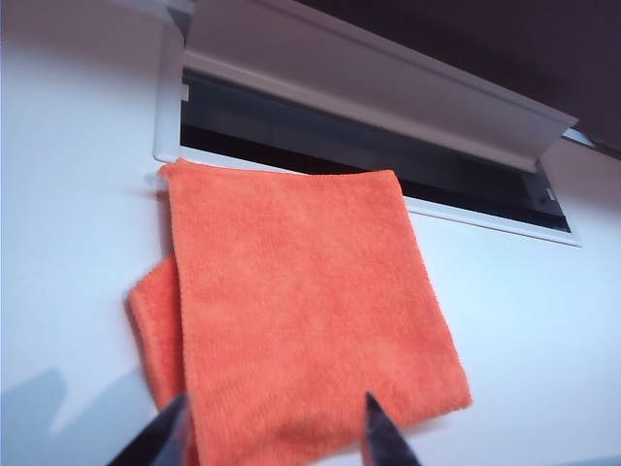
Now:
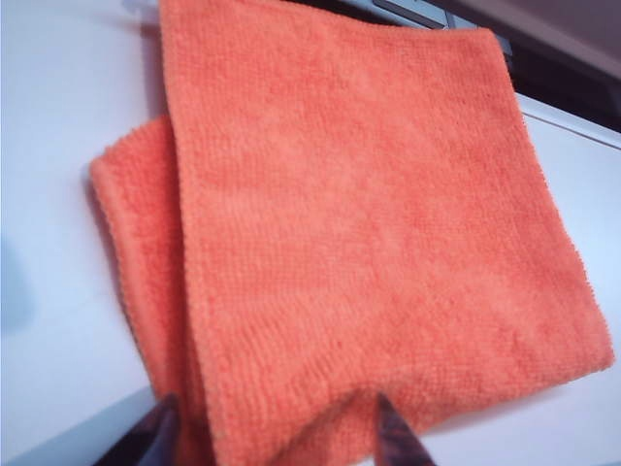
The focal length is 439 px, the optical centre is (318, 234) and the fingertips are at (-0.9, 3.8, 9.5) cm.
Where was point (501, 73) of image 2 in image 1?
[398, 200]
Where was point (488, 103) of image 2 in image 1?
[389, 221]
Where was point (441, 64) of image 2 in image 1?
[357, 196]
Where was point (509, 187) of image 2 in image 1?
[403, 281]
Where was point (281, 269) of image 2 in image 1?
[242, 350]
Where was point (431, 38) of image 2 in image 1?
[350, 179]
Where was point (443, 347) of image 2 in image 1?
[341, 395]
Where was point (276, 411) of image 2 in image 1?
[234, 437]
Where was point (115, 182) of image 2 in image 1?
[144, 303]
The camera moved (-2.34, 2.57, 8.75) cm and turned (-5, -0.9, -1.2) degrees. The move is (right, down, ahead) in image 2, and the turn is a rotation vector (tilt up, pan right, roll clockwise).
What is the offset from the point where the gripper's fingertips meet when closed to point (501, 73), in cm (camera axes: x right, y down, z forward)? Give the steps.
In image 1: (398, 200)
Lens distortion: small
With the camera's turn undone = (398, 200) rotated by (5, 0.9, 1.2) degrees = (407, 163)
Shift in x = 407 − 501 = -94 px
Pixels from centre = 407 − 318 = 89 px
Depth = (focal length × move right − pixels from centre × move ahead) / shift = (439 × (-2.34) − 89 × 8.75) / (-94) = (-1027.26 − 778.75) / (-94) = -1806.01 / (-94) = 19.2 cm
Right of the camera ≈ 7.9 cm
Down from the camera ≈ -7.0 cm
Offset = (right, down, depth) − fingertips = (7.9, -7.0, 19.2) − (-0.9, 3.8, 9.5) = (8.8, -10.8, 9.7) cm
Between the fingers? no
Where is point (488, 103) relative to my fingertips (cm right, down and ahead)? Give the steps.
In image 1: (389, 221)
Lens distortion: small
With the camera's turn undone = (389, 221) rotated by (5, 0.9, 1.2) degrees = (397, 184)
Shift in x = 397 − 488 = -91 px
Pixels from centre = 397 − 318 = 79 px
Depth = (focal length × move right − pixels from centre × move ahead) / shift = (439 × (-2.34) − 79 × 8.75) / (-91) = (-1027.26 − 691.25) / (-91) = -1718.51 / (-91) = 18.9 cm
Right of the camera = (x − centre x) × depth / focal length = (488 − 318) × 18.9 / 439 = 7.3 cm
Down from the camera = (y − centre y) × depth / focal length = (103 − 234) × 18.9 / 439 = -5.6 cm
Offset = (right, down, depth) − fingertips = (7.3, -5.6, 18.9) − (-0.9, 3.8, 9.5) = (8.2, -9.4, 9.4) cm
Between the fingers? no
